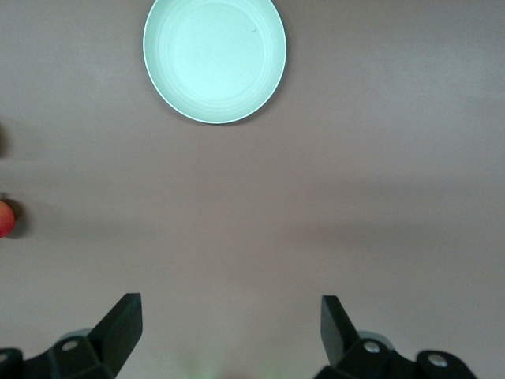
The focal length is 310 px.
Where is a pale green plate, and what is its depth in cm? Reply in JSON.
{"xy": [215, 53], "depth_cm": 50.2}
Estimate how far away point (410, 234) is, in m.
0.58
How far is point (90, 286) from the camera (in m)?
0.61
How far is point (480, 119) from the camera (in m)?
0.53
